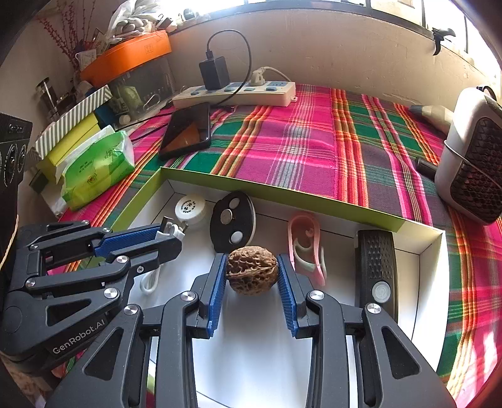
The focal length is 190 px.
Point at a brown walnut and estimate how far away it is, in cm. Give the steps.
Position in the image: (251, 270)
Opposite edges: (252, 245), (252, 295)
Size in pixels = 295 - 245 = 50 px
True size ≈ 2.9 cm
Distance = focal length * true size / size in pixels = 190 * 2.9 / 50 = 11.0 cm
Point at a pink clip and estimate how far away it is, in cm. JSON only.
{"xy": [305, 244], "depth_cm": 12.1}
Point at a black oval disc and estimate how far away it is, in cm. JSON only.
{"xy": [232, 221], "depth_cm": 13.3}
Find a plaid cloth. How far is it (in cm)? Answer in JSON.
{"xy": [298, 141], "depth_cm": 21.2}
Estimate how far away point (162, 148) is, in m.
0.24
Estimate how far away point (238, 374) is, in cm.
8.7
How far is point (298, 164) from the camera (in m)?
0.19
